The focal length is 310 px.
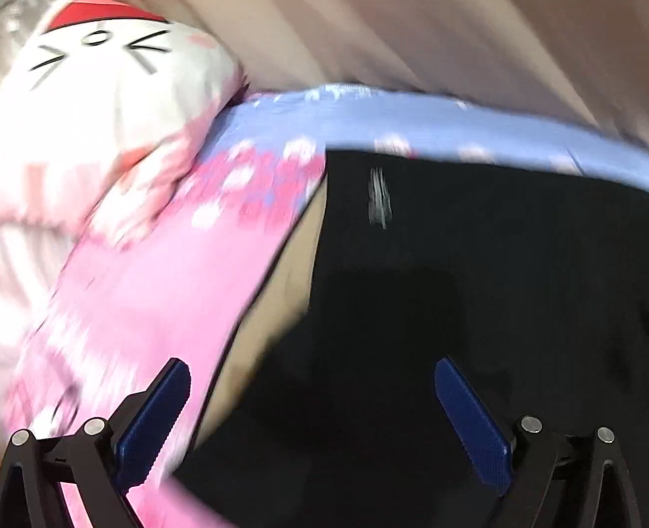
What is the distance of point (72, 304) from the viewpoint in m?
0.322

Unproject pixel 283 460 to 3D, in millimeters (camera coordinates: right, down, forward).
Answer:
(-25, 122, 162)

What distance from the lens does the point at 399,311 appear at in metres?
0.194

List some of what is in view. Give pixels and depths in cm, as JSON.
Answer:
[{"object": "black pants", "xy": [485, 289], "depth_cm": 18.2}]

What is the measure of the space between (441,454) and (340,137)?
31.9 centimetres

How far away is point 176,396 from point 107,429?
34 mm

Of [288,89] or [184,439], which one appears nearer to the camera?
[184,439]

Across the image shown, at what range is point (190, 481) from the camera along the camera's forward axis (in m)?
0.161

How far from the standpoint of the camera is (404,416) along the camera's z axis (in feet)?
0.522

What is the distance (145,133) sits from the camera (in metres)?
0.306

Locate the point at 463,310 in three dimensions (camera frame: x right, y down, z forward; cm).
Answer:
(8.9, 2.9, 18.0)

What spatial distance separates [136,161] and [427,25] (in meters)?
0.372

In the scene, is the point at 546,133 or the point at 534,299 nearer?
the point at 534,299

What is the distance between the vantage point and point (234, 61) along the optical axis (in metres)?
0.368

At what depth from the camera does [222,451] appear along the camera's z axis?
0.171 meters

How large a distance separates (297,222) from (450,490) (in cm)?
23.9

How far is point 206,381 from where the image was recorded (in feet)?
0.701

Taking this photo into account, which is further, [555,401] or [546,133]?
[546,133]
